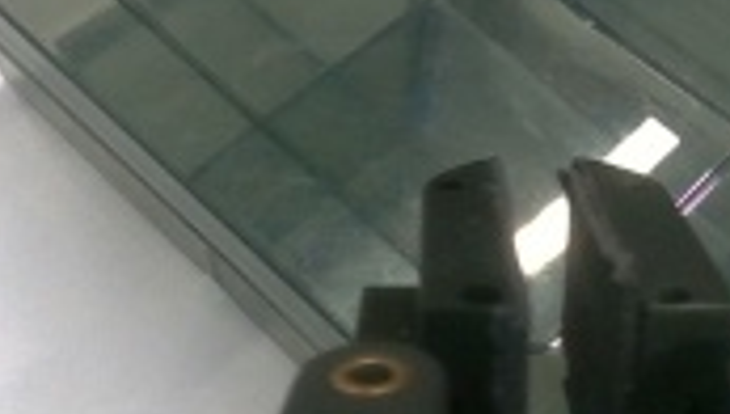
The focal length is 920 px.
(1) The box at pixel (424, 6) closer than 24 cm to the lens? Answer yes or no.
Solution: yes
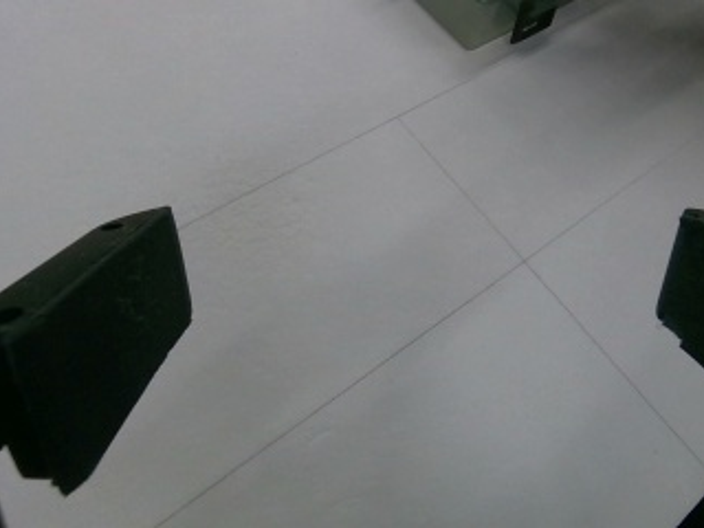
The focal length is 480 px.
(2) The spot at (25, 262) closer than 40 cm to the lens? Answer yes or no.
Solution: yes
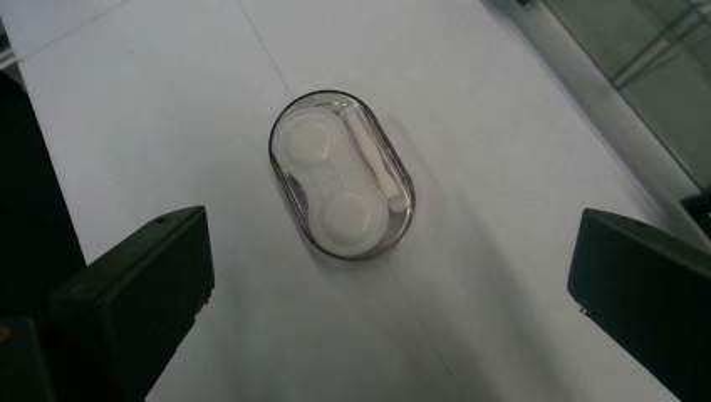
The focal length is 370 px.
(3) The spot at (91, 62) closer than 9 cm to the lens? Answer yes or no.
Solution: no
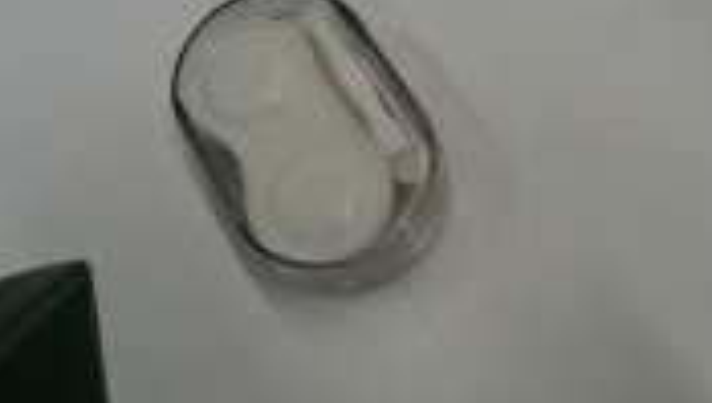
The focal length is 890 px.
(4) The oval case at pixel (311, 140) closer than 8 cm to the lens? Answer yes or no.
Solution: no
